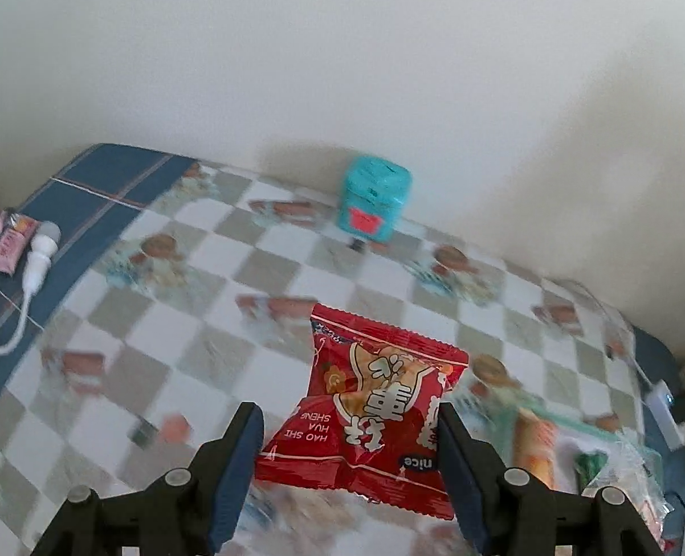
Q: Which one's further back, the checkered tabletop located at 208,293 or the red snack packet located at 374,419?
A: the checkered tabletop
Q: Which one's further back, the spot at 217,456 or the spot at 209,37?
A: the spot at 209,37
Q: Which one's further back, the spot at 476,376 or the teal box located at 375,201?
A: the teal box located at 375,201
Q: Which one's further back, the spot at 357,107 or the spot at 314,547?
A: the spot at 357,107
